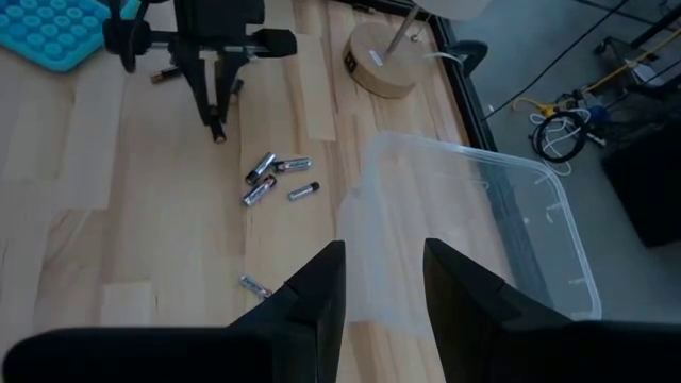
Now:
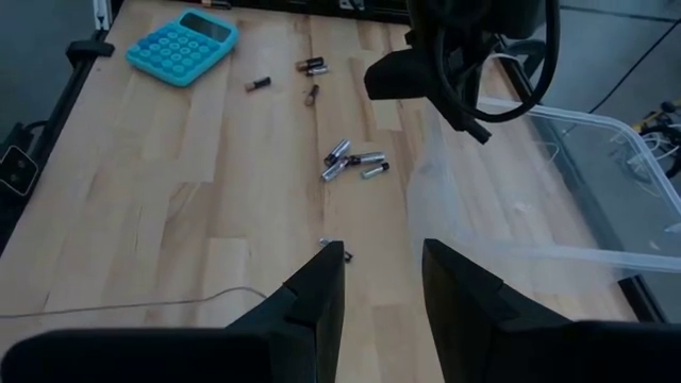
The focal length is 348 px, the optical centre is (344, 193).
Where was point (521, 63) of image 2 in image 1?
[461, 63]
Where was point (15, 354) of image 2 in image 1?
on the gripper
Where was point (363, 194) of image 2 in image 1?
[289, 219]
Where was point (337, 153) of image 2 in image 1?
[261, 170]
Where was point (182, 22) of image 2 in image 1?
out of view
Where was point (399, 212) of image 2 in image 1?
[327, 240]
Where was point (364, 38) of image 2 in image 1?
[300, 15]
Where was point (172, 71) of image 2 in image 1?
[44, 52]
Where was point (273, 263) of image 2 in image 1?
[185, 310]
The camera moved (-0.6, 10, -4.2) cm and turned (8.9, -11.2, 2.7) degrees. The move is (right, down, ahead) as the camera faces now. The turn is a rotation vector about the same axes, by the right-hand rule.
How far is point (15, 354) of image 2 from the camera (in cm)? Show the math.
Same point in image 1: it moves with the camera, so can't triangulate
Depth ≈ 3.7 cm
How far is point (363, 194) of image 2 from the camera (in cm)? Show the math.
Same point in image 1: (289, 219)
Lens distortion: small
With the camera's turn undone = (289, 219) rotated by (-8.9, 11.2, -2.7) degrees = (360, 275)
Parallax in y = 275 - 194 = 81 px
Pixels from centre = 275 - 193 = 82 px
Depth = (focal length × move down - pixels from centre × move ahead) / parallax = (348 × 10 - 82 × (-4.2)) / 81 = (3480 - (-344.4)) / 81 = 3824.4 / 81 = 47.2 cm
